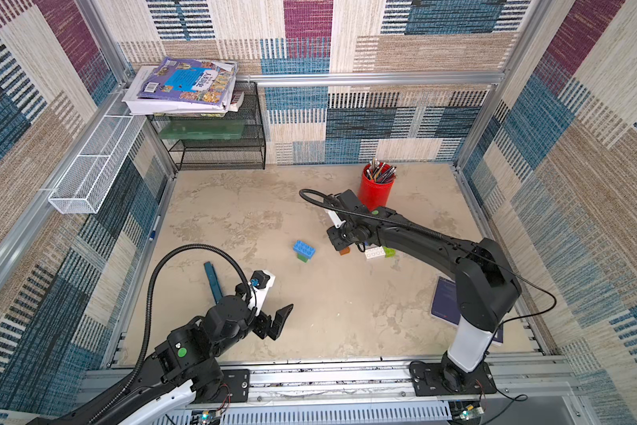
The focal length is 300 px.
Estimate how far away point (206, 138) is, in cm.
95.9
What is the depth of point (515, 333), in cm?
83.4
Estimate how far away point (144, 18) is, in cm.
81.9
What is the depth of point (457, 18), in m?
0.842
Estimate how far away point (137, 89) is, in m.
0.819
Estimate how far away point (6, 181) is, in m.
0.575
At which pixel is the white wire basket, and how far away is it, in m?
(85, 186), 0.720 m
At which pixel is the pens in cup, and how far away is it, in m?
(380, 172), 1.039 m
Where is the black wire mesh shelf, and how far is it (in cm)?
(233, 139), 96.1 cm
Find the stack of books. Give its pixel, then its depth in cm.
(175, 87), 80.6 cm
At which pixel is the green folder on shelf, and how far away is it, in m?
(167, 129), 1.004 m
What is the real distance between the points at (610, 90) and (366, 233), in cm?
60.7
